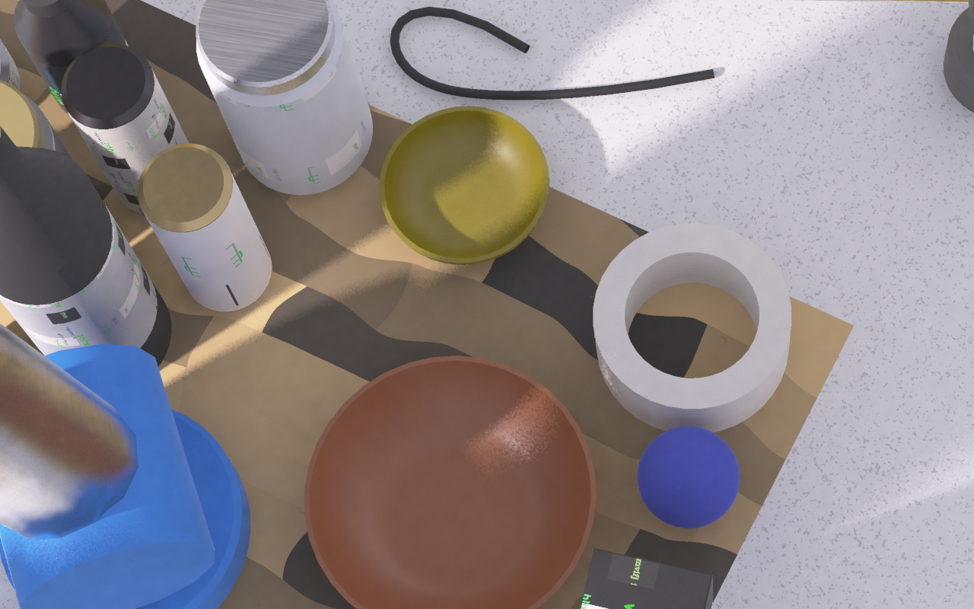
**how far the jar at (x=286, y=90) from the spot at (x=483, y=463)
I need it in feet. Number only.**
0.8

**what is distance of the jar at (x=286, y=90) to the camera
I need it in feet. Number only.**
4.3

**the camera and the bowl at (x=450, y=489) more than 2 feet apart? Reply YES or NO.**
YES

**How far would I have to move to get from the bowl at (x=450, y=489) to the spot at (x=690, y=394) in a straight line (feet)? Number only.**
0.5

